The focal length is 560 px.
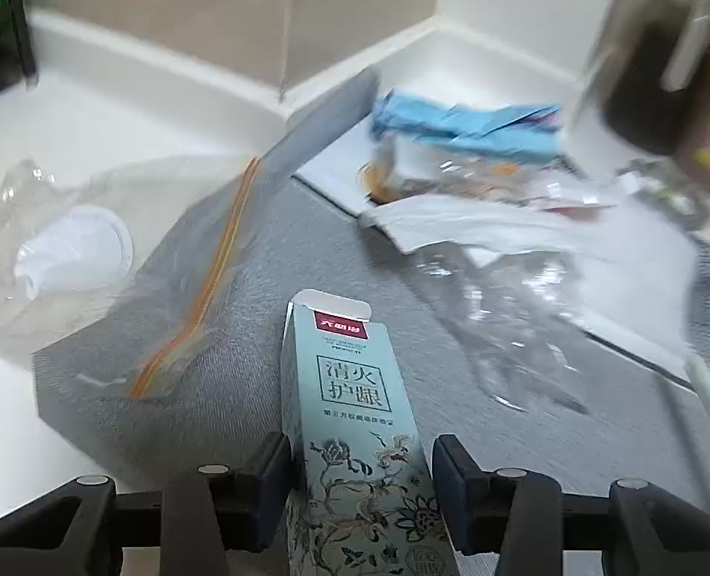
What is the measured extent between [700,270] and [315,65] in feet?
1.005

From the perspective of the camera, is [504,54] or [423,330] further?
[504,54]

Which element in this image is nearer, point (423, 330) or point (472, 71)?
point (423, 330)

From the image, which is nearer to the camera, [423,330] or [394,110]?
[423,330]

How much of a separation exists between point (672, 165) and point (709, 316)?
21.6cm

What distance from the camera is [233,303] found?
0.926 ft

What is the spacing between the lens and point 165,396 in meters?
0.215

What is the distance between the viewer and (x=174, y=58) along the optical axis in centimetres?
36.4

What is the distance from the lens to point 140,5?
350mm

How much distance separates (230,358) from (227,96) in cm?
19.0

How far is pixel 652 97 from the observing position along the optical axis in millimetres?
442

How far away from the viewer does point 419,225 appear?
0.937ft

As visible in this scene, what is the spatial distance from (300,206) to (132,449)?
0.183 meters

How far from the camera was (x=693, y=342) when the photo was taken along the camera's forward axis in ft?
1.023

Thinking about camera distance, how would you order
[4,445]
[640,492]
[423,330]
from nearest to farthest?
[640,492] → [4,445] → [423,330]

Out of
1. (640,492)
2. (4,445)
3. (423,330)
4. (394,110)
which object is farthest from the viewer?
(394,110)

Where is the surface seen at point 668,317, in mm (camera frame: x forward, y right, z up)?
(323, 204, -17)

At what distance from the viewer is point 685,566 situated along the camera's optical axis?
0.201ft

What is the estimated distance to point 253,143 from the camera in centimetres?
36.0

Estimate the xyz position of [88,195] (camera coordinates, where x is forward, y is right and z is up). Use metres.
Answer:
(0.344, -0.180, 0.064)

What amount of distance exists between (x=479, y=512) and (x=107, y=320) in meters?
0.194

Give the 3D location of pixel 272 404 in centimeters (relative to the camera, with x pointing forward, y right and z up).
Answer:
(23.7, -3.6, -5.1)

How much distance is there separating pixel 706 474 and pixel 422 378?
0.171 m
